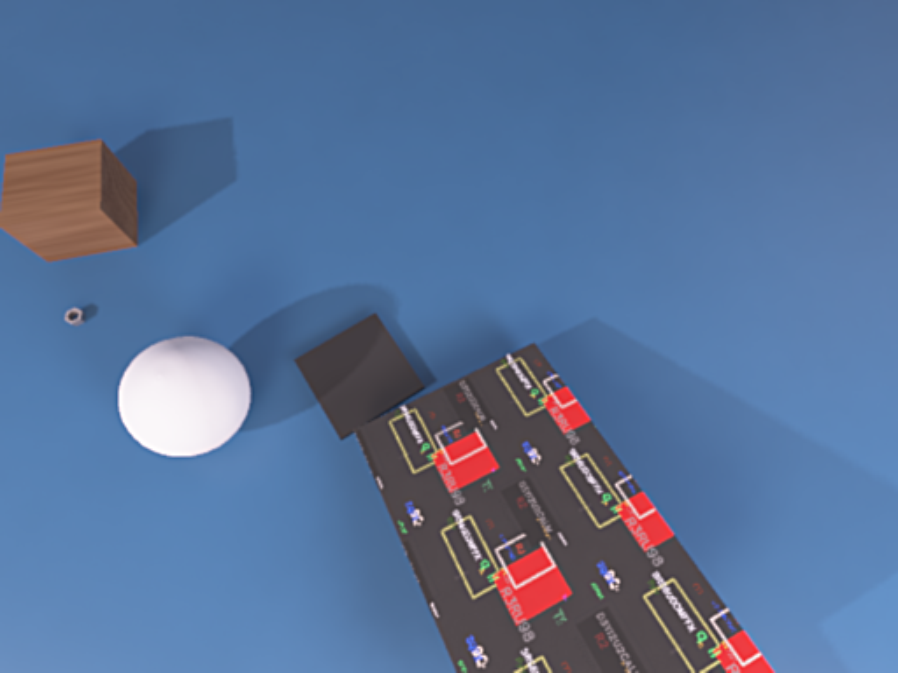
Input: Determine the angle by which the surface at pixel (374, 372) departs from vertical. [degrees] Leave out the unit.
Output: 90
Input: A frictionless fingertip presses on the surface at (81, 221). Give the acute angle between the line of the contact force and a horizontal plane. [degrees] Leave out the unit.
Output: 2
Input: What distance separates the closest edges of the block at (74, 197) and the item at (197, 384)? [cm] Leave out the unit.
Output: 9.9
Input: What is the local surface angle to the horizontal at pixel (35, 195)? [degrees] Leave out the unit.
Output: 0
